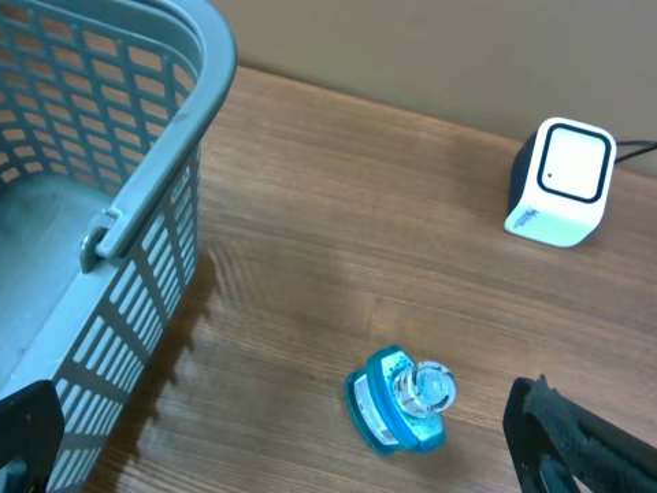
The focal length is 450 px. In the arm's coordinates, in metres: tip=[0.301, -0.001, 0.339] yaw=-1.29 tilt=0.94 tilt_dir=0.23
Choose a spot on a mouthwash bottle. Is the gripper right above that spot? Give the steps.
Mouthwash bottle: pixel (401, 392)
Where the gripper would land: (258, 460)
Offset right in the image: about 0.092 m
Offset up in the image: about 0.038 m
Image right, in the arm's axes = (cos(yaw), sin(yaw)) = (cos(-1.29), sin(-1.29)) = (0.277, -0.961)
Image up, in the arm's axes = (-sin(yaw), cos(yaw)) = (0.961, 0.277)
Move = offset right * image right + offset up * image up = 0.092 * (0.277, -0.961) + 0.038 * (0.961, 0.277) = (0.062, -0.078) m
New position = tip + move = (0.301, -0.001) + (0.062, -0.078) = (0.363, -0.079) m
Distance to move = sqrt(0.062^2 + (-0.078)^2) = 0.100 m
Lined up (within 0.02 m)? 0.100 >= 0.02, so no
